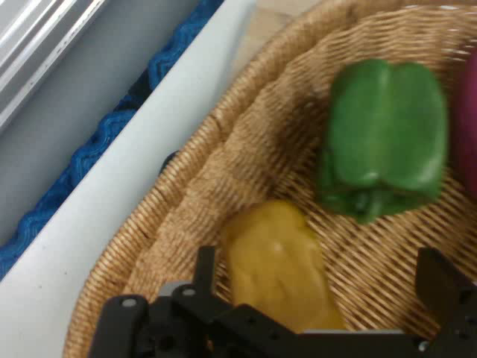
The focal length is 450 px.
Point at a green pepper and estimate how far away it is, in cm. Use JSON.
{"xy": [384, 138], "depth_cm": 22.4}
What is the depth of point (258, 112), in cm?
25.8
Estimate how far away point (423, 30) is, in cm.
26.6
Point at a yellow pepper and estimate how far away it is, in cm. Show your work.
Pixel: (276, 262)
Endpoints: (229, 290), (323, 259)
Size in pixels = sqrt((323 - 229)**2 + (290 - 259)**2) = 99 px
Actual size ~ 5.1 cm
Depth = focal length * actual size / size in pixels = 450 * 5.1 / 99 = 23.2 cm
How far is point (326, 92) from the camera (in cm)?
27.8
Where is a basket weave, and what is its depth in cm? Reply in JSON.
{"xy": [223, 164], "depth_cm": 26.0}
